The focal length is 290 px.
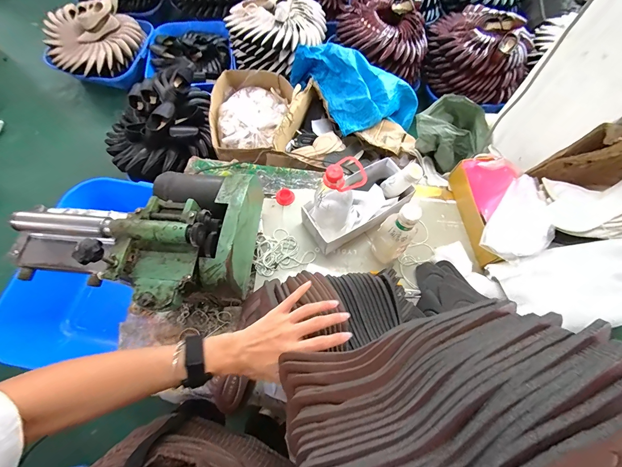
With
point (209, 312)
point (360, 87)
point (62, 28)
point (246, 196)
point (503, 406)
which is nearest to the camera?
point (503, 406)

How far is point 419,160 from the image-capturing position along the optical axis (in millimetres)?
1166

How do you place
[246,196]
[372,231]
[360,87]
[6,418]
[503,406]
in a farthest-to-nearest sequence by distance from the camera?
[360,87], [372,231], [246,196], [6,418], [503,406]

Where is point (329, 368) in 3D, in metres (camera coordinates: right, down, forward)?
(0.020, 0.145, 0.310)

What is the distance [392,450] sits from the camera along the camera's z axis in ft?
0.727

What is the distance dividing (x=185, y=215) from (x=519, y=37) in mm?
1839

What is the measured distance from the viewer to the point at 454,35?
4.853 feet

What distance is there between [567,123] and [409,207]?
0.511 m

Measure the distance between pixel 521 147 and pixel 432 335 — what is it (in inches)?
34.08

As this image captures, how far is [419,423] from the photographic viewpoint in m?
0.221

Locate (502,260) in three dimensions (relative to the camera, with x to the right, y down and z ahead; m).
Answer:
(0.454, 0.064, 0.686)

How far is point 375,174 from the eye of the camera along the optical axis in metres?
0.788

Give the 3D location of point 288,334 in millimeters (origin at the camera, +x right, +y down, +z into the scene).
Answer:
(-30, 134, 382)

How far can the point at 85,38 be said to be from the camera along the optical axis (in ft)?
5.400

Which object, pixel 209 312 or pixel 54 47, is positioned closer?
pixel 209 312

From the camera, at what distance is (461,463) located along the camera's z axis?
192 mm

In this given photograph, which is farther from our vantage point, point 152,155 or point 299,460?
point 152,155

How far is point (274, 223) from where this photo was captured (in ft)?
2.603

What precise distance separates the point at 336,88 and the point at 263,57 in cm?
47.4

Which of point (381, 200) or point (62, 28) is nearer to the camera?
point (381, 200)

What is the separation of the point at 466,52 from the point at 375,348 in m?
1.739

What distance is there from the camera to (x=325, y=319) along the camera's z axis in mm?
401

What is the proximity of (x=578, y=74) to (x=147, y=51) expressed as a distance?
206.8cm
